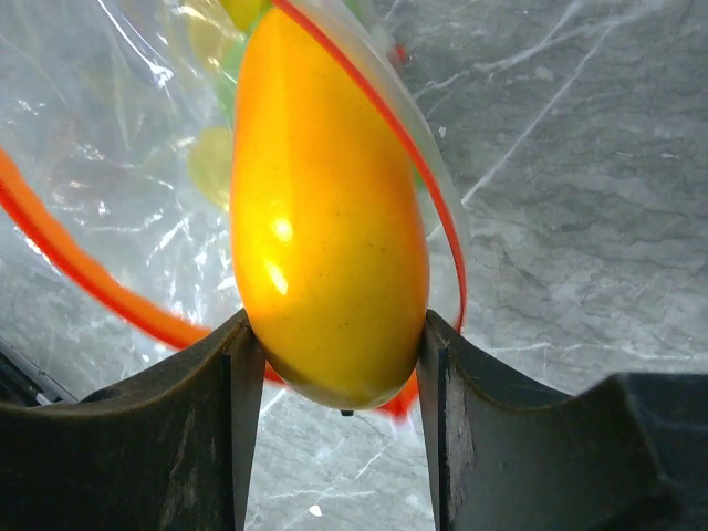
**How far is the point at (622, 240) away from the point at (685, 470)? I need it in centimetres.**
20

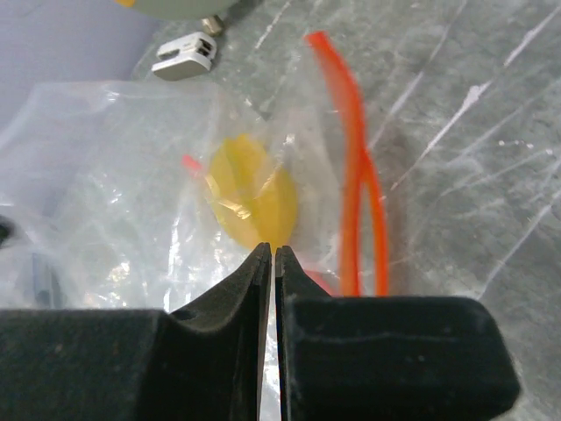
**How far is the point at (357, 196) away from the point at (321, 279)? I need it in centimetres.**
6

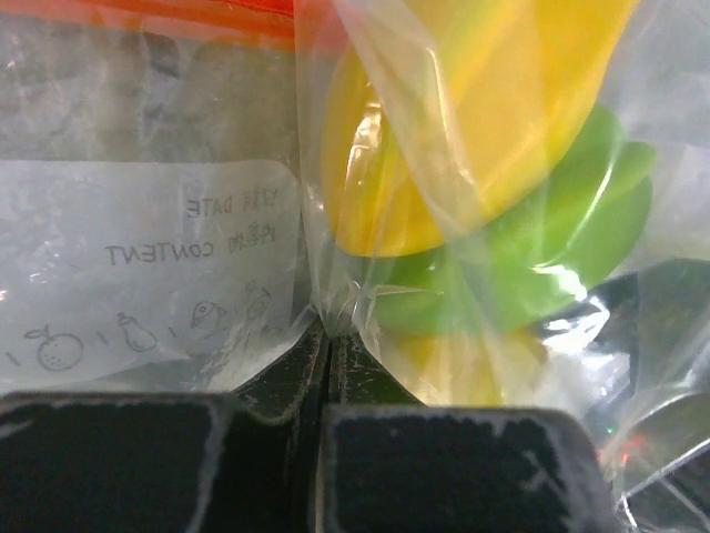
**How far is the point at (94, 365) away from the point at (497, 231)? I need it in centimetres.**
12

